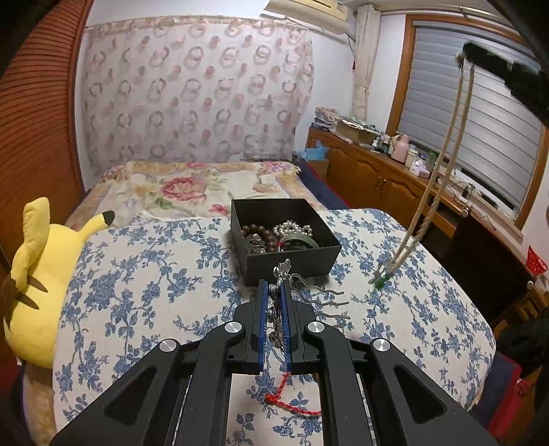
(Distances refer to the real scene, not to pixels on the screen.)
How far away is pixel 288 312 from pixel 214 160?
2.150 m

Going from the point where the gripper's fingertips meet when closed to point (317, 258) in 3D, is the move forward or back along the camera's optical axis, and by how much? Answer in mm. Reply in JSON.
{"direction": "forward", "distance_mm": 138}

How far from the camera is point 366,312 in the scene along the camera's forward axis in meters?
0.256

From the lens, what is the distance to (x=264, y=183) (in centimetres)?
121.2

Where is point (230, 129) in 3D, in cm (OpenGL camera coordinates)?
(-43.3, 102.1, -185.7)

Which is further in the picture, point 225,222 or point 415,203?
point 415,203

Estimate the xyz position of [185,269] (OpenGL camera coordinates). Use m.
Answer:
(-0.121, -0.049, -0.268)

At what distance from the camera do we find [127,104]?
1.283m

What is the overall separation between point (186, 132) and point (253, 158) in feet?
2.472

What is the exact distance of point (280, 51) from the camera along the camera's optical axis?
4.878ft

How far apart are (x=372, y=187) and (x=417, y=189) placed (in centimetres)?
40.0

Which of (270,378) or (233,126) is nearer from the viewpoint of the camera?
(270,378)

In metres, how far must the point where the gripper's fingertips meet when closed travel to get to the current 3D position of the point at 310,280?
0.171

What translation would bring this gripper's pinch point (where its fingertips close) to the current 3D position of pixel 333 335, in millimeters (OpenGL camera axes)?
(23, -5, 57)

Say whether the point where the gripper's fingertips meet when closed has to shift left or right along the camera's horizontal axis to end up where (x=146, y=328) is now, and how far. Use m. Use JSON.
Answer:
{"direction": "left", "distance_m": 0.143}

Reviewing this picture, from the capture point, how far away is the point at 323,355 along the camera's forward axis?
6.5 cm

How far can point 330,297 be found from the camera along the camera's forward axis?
27.0cm

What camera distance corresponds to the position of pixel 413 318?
0.814ft

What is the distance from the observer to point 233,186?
3.689 ft

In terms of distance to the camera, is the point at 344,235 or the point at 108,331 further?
the point at 344,235

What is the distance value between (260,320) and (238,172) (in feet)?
4.251

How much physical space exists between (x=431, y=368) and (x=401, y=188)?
136.9cm

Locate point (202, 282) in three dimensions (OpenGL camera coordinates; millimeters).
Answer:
(-93, -63, -258)

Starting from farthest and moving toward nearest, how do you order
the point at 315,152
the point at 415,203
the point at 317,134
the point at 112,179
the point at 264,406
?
the point at 317,134
the point at 315,152
the point at 415,203
the point at 112,179
the point at 264,406

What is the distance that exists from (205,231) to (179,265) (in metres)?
0.085

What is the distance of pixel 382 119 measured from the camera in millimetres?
1693

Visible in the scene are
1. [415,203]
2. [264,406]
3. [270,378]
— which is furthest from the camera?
[415,203]
